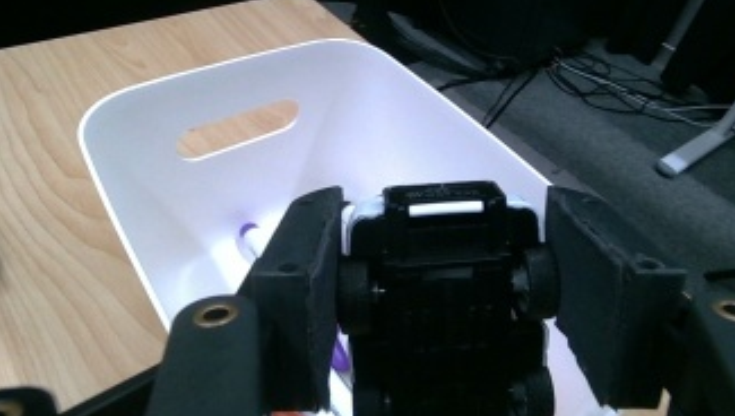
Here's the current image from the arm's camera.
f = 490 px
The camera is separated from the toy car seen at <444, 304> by 0.09 metres.
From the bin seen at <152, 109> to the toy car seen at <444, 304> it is 0.24 metres.
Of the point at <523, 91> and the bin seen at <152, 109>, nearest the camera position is the bin seen at <152, 109>.
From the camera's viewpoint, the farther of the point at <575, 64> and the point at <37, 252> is the point at <575, 64>.
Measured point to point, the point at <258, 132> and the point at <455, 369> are 0.40 metres apart.
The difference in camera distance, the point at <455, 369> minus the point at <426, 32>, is -1.57 metres.
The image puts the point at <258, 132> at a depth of 0.47 metres.
